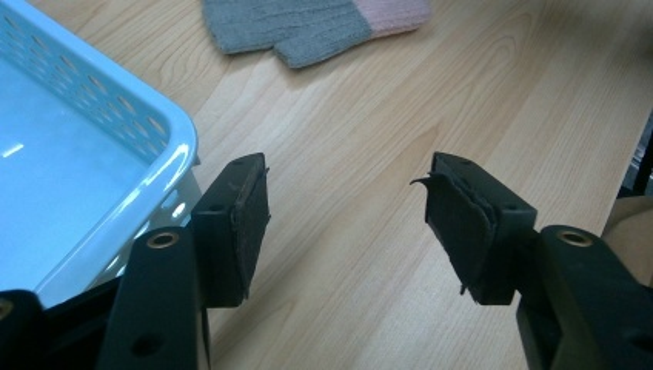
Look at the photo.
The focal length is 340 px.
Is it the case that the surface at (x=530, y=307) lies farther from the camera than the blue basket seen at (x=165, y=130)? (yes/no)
No.
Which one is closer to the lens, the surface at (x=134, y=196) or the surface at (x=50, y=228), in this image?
The surface at (x=134, y=196).
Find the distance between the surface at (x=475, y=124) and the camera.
23.0 cm.
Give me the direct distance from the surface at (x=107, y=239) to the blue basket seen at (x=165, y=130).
4.2 cm.
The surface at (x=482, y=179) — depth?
9.1 cm.
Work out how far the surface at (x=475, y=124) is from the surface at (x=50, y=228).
25.9 cm.
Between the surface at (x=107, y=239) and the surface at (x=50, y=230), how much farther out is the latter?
7.6 cm.
